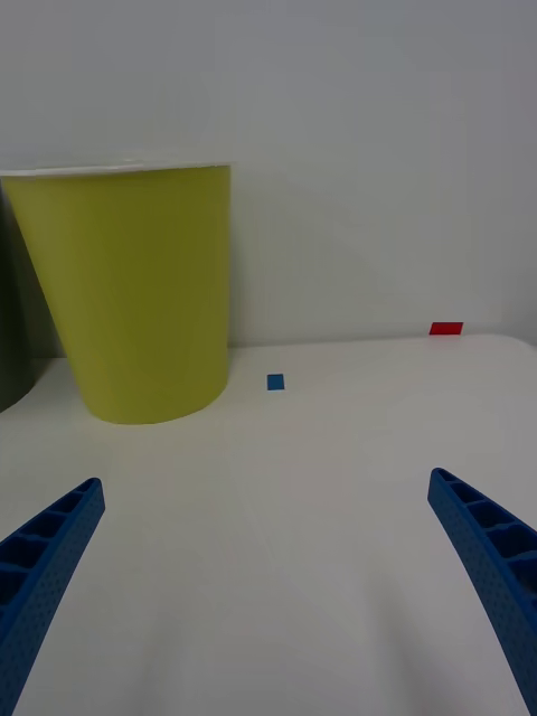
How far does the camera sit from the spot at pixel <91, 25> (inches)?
17.0 inches.
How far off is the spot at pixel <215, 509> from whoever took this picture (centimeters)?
32.1 centimeters.
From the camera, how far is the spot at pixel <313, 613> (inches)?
9.7 inches.
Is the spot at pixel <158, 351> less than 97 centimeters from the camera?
Yes.
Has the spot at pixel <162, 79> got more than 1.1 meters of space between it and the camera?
No.
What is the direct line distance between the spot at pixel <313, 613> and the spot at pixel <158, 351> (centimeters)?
24.7 centimeters.
